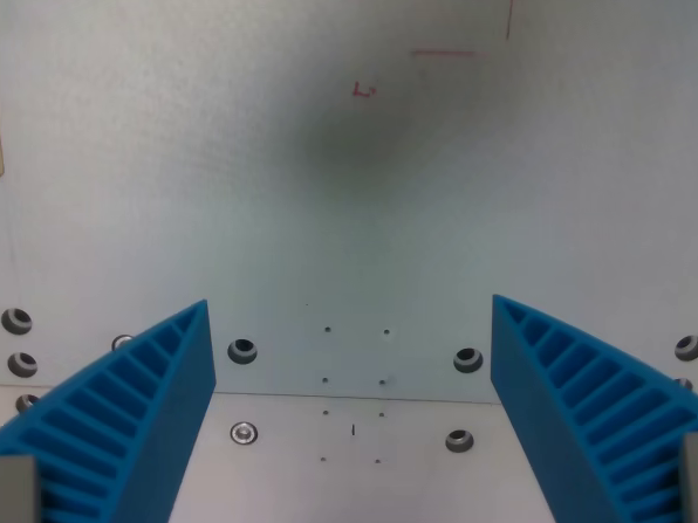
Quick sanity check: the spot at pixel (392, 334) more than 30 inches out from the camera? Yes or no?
no
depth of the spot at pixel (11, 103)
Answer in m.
about 0.293 meters
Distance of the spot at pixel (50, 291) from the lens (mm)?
about 329 millimeters
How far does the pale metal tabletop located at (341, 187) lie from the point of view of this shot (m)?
about 0.312 meters
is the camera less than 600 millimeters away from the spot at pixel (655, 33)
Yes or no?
yes
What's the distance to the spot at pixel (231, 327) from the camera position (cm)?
about 33.9 centimeters
